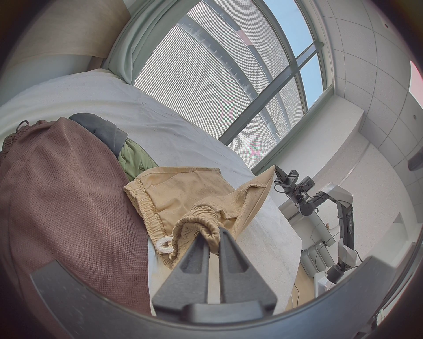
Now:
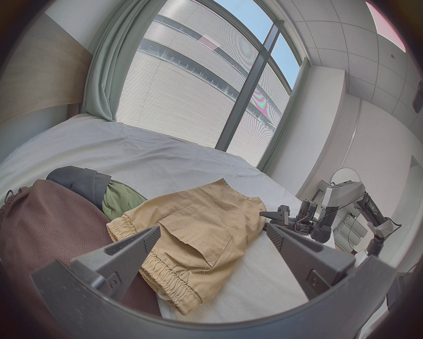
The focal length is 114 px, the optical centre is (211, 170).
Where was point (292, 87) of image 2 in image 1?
[309, 107]
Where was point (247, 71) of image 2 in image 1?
[272, 77]
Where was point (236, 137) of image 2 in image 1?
[241, 135]
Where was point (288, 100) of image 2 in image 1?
[301, 118]
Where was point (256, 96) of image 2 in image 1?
[272, 103]
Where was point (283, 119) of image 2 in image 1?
[290, 133]
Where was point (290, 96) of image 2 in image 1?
[304, 115]
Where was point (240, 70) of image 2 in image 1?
[266, 74]
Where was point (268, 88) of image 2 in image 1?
[286, 100]
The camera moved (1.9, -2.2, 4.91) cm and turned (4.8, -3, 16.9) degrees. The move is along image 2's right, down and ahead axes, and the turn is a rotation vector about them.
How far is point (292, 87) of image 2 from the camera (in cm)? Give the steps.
Same point in image 1: (309, 107)
Lens distortion: too large to triangulate
Estimated depth: about 167.1 cm
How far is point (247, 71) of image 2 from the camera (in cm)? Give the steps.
Same point in image 1: (272, 77)
Lens distortion: too large to triangulate
Estimated depth: about 122.3 cm
